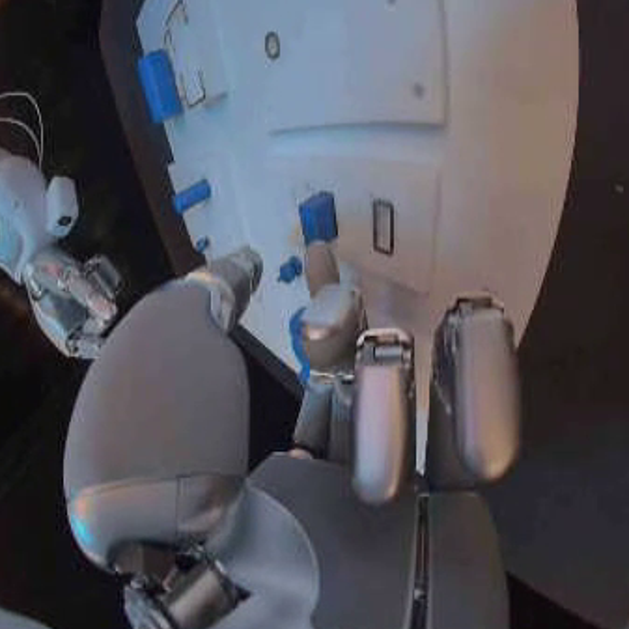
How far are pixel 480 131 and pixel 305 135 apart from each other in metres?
0.091

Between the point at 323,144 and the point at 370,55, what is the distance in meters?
0.049

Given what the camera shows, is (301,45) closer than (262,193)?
Yes

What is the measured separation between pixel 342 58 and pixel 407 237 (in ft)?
0.239

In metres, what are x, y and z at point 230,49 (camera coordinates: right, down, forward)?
(-0.051, -0.142, 0.126)

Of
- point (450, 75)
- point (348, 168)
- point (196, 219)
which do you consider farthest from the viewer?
point (196, 219)

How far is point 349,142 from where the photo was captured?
0.115 metres

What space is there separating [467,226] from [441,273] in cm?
2.5

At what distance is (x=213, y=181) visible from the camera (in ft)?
0.716

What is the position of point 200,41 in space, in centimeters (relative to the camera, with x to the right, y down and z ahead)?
(-7.3, -15.1, 12.3)

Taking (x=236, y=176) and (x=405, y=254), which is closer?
(x=405, y=254)

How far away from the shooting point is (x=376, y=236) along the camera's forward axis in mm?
129

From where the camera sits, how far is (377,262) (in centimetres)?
13.7

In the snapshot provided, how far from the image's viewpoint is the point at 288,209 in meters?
0.169

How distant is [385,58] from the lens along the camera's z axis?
8.0 cm

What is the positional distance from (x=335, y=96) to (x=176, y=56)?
0.511ft

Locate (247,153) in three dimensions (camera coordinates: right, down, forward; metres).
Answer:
(-0.048, -0.096, 0.169)

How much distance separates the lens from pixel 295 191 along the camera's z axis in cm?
15.5

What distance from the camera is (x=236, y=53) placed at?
12.5 centimetres

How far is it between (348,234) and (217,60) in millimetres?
136

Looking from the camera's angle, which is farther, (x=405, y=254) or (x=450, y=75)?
(x=405, y=254)

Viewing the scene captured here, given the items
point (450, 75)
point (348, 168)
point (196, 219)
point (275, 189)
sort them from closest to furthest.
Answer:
point (450, 75) → point (348, 168) → point (275, 189) → point (196, 219)

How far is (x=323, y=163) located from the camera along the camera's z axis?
5.12 inches
